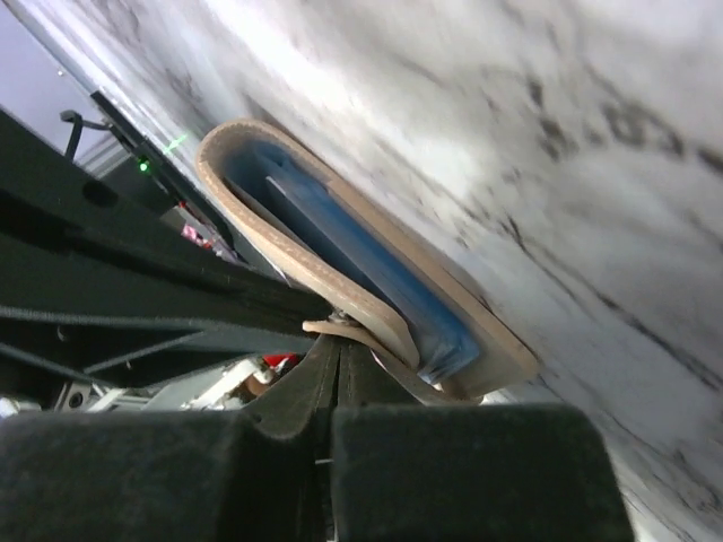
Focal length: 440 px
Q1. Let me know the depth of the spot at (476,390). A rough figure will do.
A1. approx. 114 millimeters

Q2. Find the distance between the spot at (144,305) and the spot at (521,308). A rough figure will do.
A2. approx. 103 millimeters

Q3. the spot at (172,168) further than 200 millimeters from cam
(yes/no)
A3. yes

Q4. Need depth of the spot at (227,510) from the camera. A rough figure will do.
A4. approx. 34 millimeters

